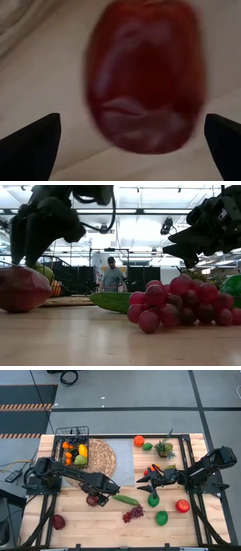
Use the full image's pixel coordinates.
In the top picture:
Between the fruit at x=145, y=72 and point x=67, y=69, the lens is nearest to the fruit at x=145, y=72.
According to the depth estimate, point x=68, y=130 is twenty-four centimetres from the camera.
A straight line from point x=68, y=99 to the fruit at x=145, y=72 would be twelve centimetres long.
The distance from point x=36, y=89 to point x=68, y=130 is six centimetres.
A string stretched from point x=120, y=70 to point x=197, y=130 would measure thirteen centimetres.
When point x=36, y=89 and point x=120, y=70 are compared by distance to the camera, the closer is point x=120, y=70.
